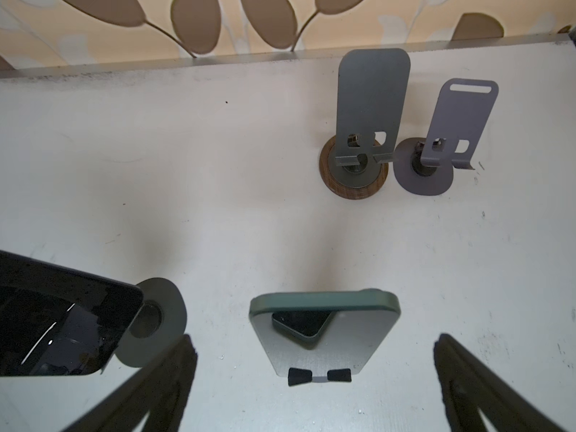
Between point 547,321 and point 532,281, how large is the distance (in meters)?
0.04

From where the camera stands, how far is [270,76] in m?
0.38

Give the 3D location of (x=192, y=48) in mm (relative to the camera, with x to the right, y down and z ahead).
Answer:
(-146, -244, 390)

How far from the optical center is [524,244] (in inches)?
10.95

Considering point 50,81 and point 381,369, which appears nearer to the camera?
point 381,369

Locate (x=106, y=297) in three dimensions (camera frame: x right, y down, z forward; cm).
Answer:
(-14.9, 6.3, 21.7)

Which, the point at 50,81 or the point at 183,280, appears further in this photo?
the point at 50,81

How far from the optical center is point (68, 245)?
32.5 cm

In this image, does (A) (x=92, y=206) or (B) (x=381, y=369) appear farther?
(A) (x=92, y=206)

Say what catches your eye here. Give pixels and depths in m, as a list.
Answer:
- phone (323, 301): 0.106 m

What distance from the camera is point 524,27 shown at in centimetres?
36.7

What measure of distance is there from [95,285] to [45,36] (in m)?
0.38

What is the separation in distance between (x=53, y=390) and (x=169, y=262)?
0.16 metres

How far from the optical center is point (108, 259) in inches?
12.43

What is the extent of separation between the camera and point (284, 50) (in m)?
0.39

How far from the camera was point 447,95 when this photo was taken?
0.23 metres

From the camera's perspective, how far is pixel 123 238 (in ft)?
1.06

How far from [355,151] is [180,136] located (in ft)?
0.81
